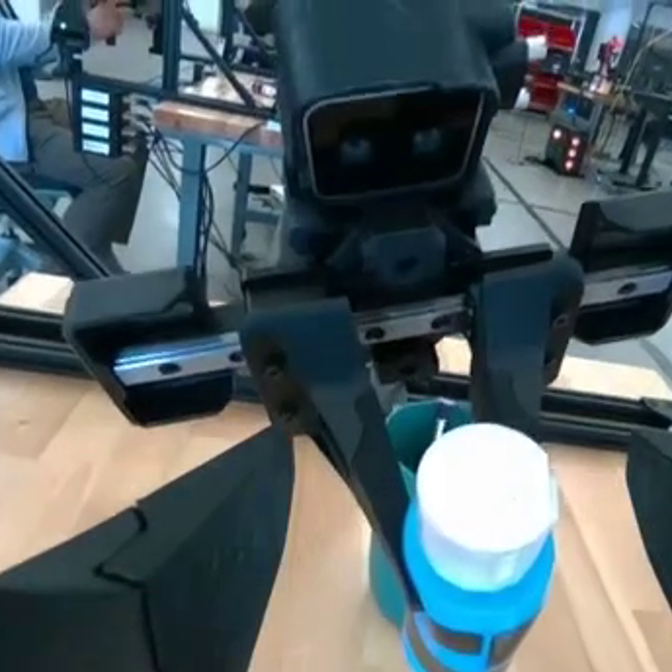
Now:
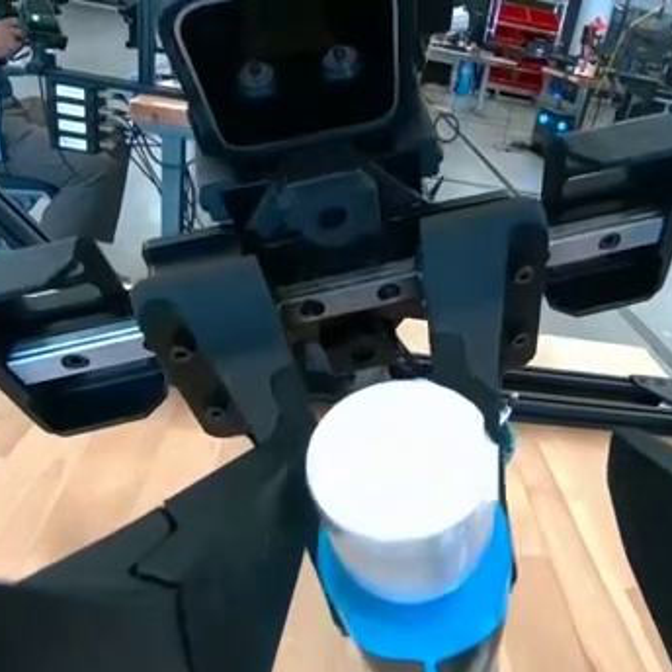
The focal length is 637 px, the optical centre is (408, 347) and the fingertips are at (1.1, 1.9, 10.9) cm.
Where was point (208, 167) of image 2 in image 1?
[298, 211]
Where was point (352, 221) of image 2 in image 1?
[421, 267]
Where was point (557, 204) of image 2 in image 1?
[586, 252]
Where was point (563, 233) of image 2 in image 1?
[590, 280]
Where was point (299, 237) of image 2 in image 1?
[375, 277]
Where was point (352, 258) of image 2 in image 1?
[412, 293]
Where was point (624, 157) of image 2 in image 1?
[647, 227]
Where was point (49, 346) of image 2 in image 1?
[149, 355]
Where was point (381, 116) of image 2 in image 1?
[450, 177]
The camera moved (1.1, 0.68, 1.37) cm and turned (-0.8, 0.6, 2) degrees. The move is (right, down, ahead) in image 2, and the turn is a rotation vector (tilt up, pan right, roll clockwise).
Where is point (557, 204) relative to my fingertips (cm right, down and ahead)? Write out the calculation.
In image 1: (586, 252)
Lens distortion: small
Corrected for the turn = (586, 252) rotated by (0.8, -0.6, -2) degrees = (576, 237)
Shift in y = 237 - 204 = 33 px
Pixels from centre = 237 - 347 = -110 px
Depth = (focal length * move down - pixels from centre * move ahead) / shift = (637 * 0.68 - (-110) * 1.37) / 33 = (433.16 - (-150.7)) / 33 = 583.86 / 33 = 17.7 cm
Right of the camera = (x - centre x) * depth / focal length = (557 - 408) * 17.7 / 637 = 4.1 cm
Down from the camera = (y - centre y) * depth / focal length = (204 - 347) * 17.7 / 637 = -4.0 cm
From the fingertips = (right, down, depth) - fingertips = (4.1, -4.0, 17.7) - (1.1, 1.9, 10.9) = (3.0, -5.9, 6.8) cm
If I closed now, would that point be between the fingertips? no
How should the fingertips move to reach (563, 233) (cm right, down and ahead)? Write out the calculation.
In image 1: (590, 280)
Lens distortion: small
Corrected for the turn = (590, 280) rotated by (0.8, -0.6, -2) degrees = (581, 265)
Shift in y = 265 - 233 = 32 px
Pixels from centre = 265 - 347 = -82 px
Depth = (focal length * move down - pixels from centre * move ahead) / shift = (637 * 0.68 - (-82) * 1.37) / 32 = (433.16 - (-112.34)) / 32 = 545.5 / 32 = 17.0 cm
Right of the camera = (x - centre x) * depth / focal length = (563 - 408) * 17.0 / 637 = 4.1 cm
Down from the camera = (y - centre y) * depth / focal length = (233 - 347) * 17.0 / 637 = -3.0 cm
From the fingertips = (right, down, depth) - fingertips = (4.1, -3.0, 17.0) - (1.1, 1.9, 10.9) = (3.0, -4.9, 6.1) cm
If I closed now, would that point be between the fingertips? no
